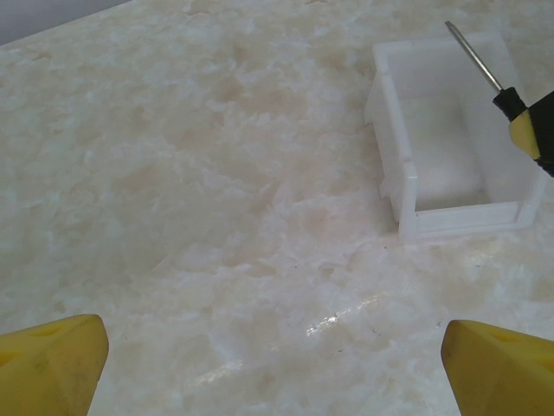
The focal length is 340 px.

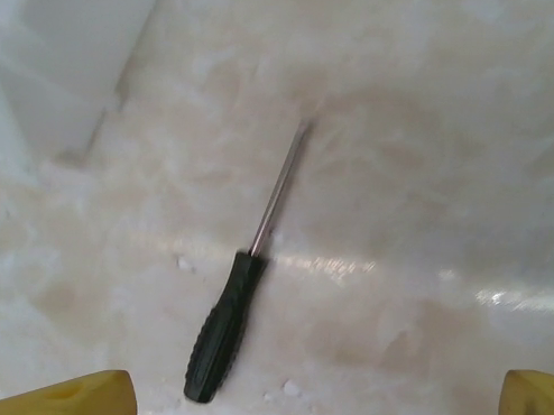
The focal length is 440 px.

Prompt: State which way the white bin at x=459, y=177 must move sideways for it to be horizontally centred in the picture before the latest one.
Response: left

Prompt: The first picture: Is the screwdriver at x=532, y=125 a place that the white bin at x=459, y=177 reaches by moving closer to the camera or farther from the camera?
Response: closer

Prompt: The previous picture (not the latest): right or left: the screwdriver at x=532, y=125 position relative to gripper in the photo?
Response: right

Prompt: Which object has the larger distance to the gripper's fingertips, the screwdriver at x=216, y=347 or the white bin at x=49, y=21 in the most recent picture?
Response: the white bin

